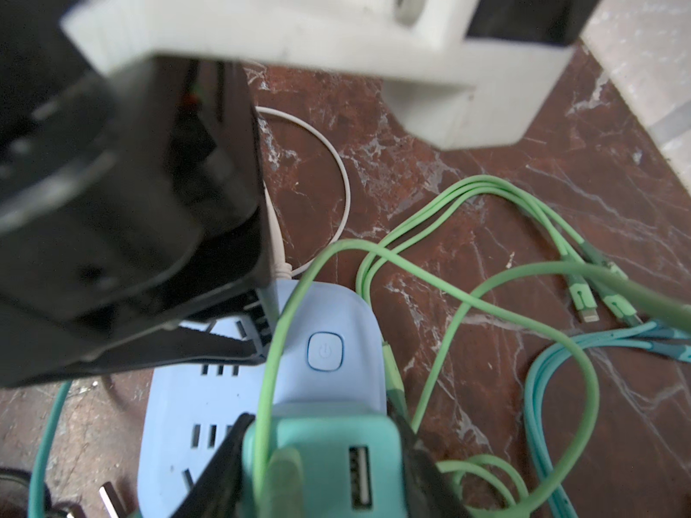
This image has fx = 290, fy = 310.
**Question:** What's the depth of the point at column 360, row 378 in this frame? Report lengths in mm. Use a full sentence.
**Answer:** From where the picture was taken, the point at column 360, row 378 is about 124 millimetres away.

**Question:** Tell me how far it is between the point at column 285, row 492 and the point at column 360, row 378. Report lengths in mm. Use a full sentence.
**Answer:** Measured in 3D, the distance from the point at column 285, row 492 to the point at column 360, row 378 is 64 millimetres.

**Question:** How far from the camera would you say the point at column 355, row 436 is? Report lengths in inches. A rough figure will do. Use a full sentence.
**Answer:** The point at column 355, row 436 lies at roughly 3 inches from the camera.

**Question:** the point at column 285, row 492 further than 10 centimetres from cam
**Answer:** no

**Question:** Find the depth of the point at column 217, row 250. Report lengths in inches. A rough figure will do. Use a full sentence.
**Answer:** The camera is separated from the point at column 217, row 250 by 2 inches.

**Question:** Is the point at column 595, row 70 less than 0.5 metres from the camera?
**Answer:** yes

